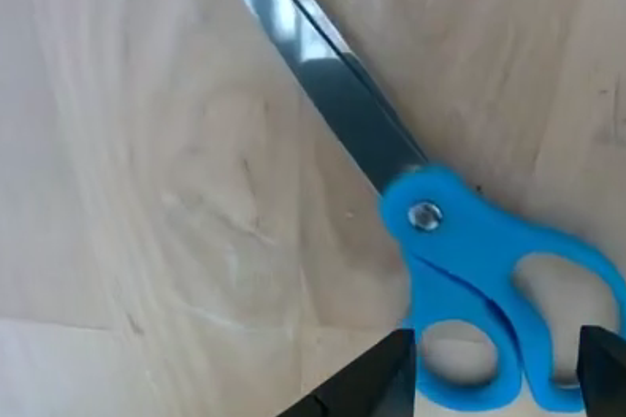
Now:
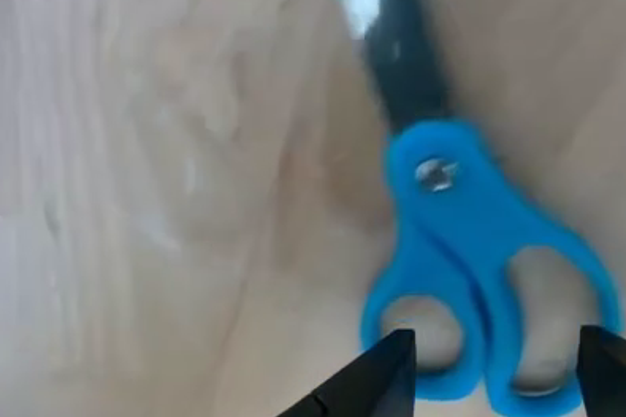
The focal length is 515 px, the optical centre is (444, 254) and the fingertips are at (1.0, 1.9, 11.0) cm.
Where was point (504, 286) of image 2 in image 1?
[516, 296]
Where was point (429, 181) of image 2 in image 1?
[421, 223]
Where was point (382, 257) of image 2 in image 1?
[405, 295]
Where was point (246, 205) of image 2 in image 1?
[281, 277]
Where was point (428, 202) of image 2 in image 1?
[425, 240]
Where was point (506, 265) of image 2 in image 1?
[512, 277]
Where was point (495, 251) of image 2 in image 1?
[496, 268]
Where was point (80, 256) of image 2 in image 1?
[164, 348]
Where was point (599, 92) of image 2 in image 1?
[551, 104]
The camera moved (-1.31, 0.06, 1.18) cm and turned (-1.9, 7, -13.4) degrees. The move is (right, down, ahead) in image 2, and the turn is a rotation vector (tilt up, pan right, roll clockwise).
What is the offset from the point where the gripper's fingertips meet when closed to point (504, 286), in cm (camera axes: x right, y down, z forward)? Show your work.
Same point in image 1: (516, 296)
Lens distortion: small
With the camera's turn undone = (516, 296) rotated by (1.9, -7, 13.4) degrees = (444, 287)
Disparity in x = 444 - 504 = -60 px
Pixels from centre = 444 - 444 = 0 px
Depth = (focal length * move right - pixels from centre * move ahead) / disparity = (515 * (-1.31) - 0 * 1.18) / (-60) = (-674.65 - 0) / (-60) = -674.65 / (-60) = 11.2 cm
Right of the camera = (x - centre x) * depth / focal length = (504 - 444) * 11.2 / 515 = 1.3 cm
Down from the camera = (y - centre y) * depth / focal length = (286 - 254) * 11.2 / 515 = 0.7 cm
From the fingertips = (right, down, depth) - fingertips = (1.3, 0.7, 11.2) - (1.0, 1.9, 11.0) = (0.3, -1.2, 0.2) cm
Would the fingertips close on that exact spot? maybe
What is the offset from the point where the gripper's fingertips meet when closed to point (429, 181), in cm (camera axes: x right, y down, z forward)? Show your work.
Same point in image 1: (421, 223)
Lens distortion: small
With the camera's turn undone = (421, 223) rotated by (1.9, -7, 13.4) degrees = (368, 194)
Disparity in x = 368 - 429 = -61 px
Pixels from centre = 368 - 444 = -76 px
Depth = (focal length * move right - pixels from centre * move ahead) / disparity = (515 * (-1.31) - (-76) * 1.18) / (-61) = (-674.65 - (-89.68)) / (-61) = -584.97 / (-61) = 9.6 cm
Right of the camera = (x - centre x) * depth / focal length = (429 - 444) * 9.6 / 515 = -0.3 cm
Down from the camera = (y - centre y) * depth / focal length = (181 - 254) * 9.6 / 515 = -1.4 cm
From the fingertips = (right, down, depth) - fingertips = (-0.3, -1.4, 9.6) - (1.0, 1.9, 11.0) = (-1.3, -3.3, -1.4) cm
Would the fingertips close on that exact spot? no
